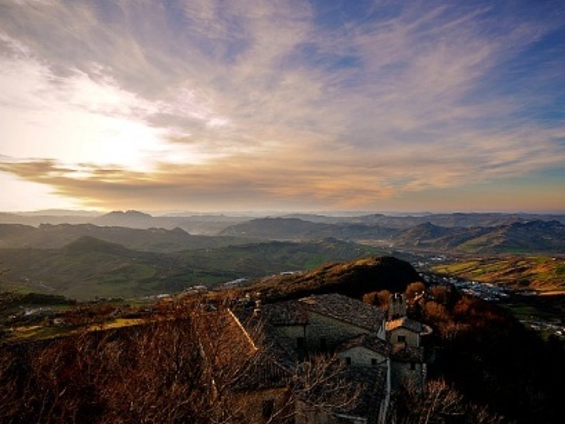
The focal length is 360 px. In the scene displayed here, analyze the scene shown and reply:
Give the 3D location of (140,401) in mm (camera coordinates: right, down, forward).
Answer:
(-5665, 7787, 14960)

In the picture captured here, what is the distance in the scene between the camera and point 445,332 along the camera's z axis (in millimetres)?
48159

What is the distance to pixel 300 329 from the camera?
32.1 m

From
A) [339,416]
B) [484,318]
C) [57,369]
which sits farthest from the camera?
[484,318]

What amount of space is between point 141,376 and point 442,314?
2078 inches

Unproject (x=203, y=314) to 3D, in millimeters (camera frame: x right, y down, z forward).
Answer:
(-5376, 7387, 25753)

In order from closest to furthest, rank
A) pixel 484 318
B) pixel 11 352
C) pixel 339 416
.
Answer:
pixel 339 416
pixel 11 352
pixel 484 318

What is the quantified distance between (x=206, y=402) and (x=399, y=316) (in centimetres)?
3160

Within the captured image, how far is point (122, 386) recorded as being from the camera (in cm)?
1685

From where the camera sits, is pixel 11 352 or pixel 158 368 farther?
pixel 11 352

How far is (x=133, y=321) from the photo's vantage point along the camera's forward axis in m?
50.4

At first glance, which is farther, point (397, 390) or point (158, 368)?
point (397, 390)

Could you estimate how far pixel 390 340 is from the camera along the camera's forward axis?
3680 cm

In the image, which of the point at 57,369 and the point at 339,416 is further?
the point at 57,369

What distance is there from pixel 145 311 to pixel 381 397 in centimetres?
4593

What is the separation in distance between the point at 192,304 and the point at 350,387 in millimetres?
13119

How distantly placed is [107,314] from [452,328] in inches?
2077

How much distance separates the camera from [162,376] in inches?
737

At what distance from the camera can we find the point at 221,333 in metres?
23.1

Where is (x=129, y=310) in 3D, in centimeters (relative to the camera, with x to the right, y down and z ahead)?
(-2860, 1923, 7144)

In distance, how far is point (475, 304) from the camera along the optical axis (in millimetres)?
69683

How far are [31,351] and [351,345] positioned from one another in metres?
26.2

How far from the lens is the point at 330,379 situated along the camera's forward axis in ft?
75.2
